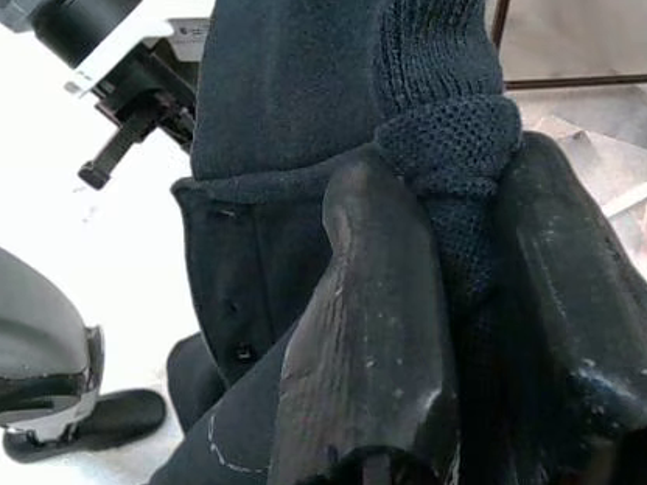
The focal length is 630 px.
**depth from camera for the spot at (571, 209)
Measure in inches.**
around 2.8in

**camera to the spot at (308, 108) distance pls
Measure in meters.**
around 0.131m

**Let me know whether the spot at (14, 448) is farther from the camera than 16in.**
yes

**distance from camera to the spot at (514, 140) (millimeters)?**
around 82mm

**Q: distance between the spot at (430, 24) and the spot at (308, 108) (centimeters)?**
around 4.7cm

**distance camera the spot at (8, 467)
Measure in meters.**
around 0.847m

